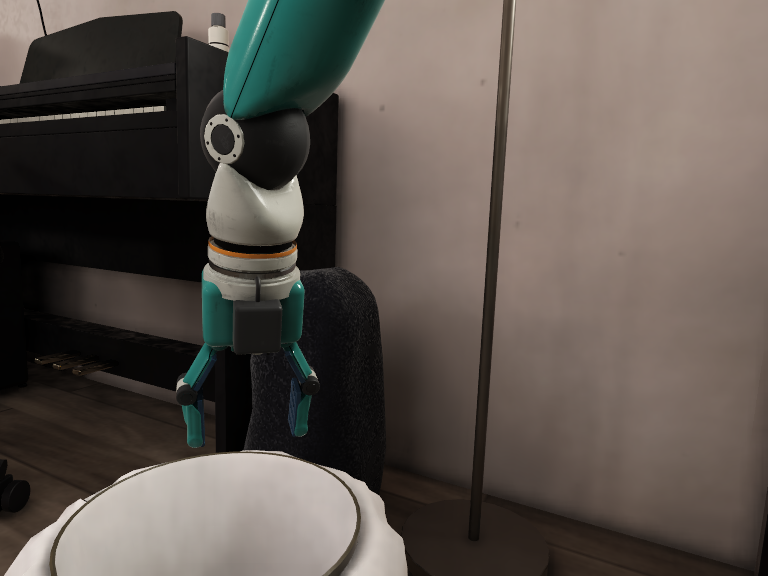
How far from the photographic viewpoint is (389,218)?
1083 millimetres

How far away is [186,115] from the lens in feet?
2.500

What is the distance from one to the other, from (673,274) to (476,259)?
0.332 metres

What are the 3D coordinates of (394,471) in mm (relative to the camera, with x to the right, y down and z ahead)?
(23, 395, 1128)

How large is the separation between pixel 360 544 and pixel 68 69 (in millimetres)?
1393

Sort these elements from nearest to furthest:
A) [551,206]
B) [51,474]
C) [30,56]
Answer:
[551,206], [51,474], [30,56]

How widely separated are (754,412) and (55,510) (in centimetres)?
119.4

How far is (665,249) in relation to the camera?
0.855m

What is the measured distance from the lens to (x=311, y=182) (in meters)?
1.039

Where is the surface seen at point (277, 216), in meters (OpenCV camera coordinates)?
(-0.072, -0.048, 0.353)

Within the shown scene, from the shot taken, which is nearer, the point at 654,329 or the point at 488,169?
the point at 654,329

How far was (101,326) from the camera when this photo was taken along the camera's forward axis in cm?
148.5

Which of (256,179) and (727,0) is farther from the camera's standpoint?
(727,0)

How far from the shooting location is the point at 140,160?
2.707 feet

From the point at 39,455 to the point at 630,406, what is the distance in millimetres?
1208

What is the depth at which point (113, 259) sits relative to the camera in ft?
4.767

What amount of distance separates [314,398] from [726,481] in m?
0.679

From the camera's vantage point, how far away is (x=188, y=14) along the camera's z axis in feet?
4.192

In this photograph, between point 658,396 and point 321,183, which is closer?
point 658,396

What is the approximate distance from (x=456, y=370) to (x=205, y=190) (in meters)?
0.579

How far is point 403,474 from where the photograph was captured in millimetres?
1116

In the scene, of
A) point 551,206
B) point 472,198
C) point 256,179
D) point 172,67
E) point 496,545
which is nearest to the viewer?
point 256,179

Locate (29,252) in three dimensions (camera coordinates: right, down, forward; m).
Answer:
(-1.109, -0.111, 1.642)
